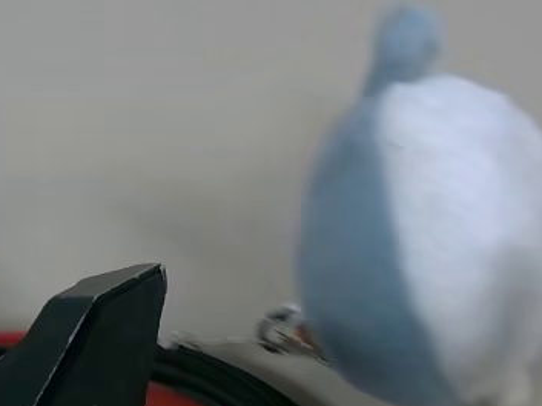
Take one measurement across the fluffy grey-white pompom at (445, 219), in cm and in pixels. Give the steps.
True size ≈ 7.2 cm
Edges: (381, 399), (492, 90)
Size in the image = √((492 − 381)² + (399 − 90)²) = 328 px
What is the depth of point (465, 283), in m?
0.116
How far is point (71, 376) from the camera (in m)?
0.067
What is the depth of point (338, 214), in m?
0.125
